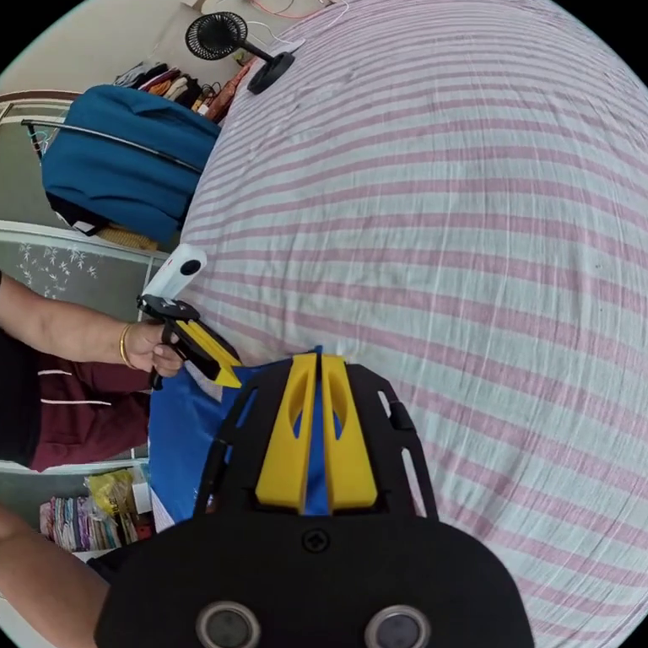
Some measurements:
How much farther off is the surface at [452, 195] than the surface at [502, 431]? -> 52 mm
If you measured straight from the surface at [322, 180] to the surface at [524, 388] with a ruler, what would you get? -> 325 mm
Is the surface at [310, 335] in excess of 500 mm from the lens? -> no
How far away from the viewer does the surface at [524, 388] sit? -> 129 mm
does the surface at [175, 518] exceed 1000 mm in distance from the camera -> no
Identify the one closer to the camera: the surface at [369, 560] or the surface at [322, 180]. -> the surface at [369, 560]
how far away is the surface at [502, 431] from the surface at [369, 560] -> 161 mm
